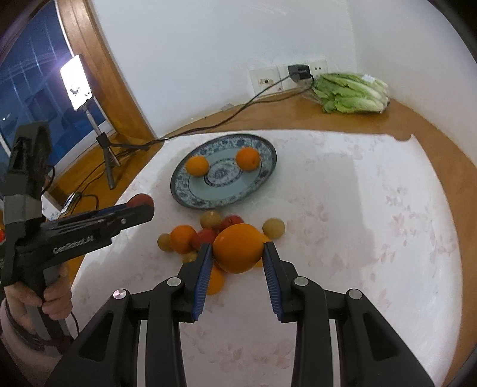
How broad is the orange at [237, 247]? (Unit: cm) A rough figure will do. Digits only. 3
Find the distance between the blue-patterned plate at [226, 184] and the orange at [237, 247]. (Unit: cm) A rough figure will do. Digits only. 18
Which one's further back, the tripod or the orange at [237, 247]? tripod
